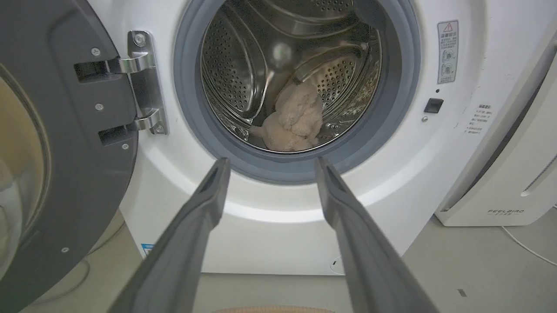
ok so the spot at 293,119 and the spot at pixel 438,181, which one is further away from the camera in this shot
spot at 293,119

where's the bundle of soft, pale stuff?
it's inside the metal drum of the front-loading machine.

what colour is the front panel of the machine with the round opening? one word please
white

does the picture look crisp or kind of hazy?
it looks a bit hazy and soft, with washed-out colours.

